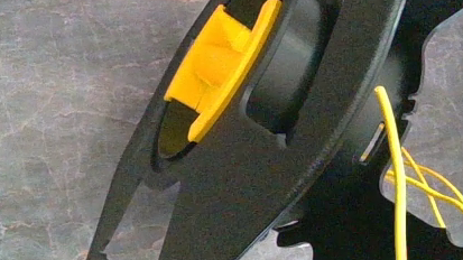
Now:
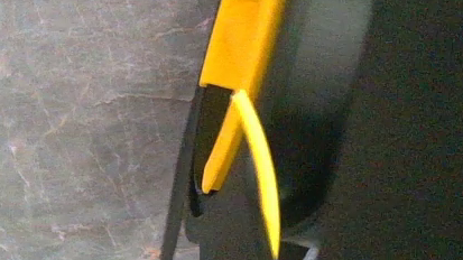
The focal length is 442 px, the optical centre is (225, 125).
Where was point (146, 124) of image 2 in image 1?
[96, 139]
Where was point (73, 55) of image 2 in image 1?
[41, 71]
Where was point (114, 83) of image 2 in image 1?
[74, 100]
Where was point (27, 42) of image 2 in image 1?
[2, 53]
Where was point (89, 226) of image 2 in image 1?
[30, 225]
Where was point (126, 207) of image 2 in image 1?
[68, 210]
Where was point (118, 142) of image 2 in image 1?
[69, 151]
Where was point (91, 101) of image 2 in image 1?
[51, 112]
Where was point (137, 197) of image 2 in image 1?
[80, 202]
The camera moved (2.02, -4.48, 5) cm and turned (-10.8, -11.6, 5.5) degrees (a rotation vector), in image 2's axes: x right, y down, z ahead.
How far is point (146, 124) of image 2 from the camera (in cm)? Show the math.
Match in image 1: (96, 139)
Lens distortion: small
Without the rotation = (96, 139) rotated by (10.8, 11.6, -5.5) degrees = (186, 64)
Parallax in y = 64 - 124 = -60 px
Pixels from centre = 64 - 125 = -61 px
Depth = (focal length · move down - pixels from centre · move ahead) / parallax = (442 · (-4.48) - (-61) · 5) / (-60) = (-1980.16 - (-305)) / (-60) = -1675.16 / (-60) = 27.9 cm
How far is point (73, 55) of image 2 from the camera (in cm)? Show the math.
Match in image 1: (41, 71)
Lens distortion: small
Without the rotation = (41, 71) rotated by (10.8, 11.6, -5.5) degrees = (126, 3)
Parallax in x = 126 - 73 = 53 px
Pixels from centre = 126 - 225 = -99 px
Depth = (focal length · move right - pixels from centre · move ahead) / parallax = (442 · 2.02 - (-99) · 5) / 53 = (892.84 - (-495)) / 53 = 1387.84 / 53 = 26.2 cm
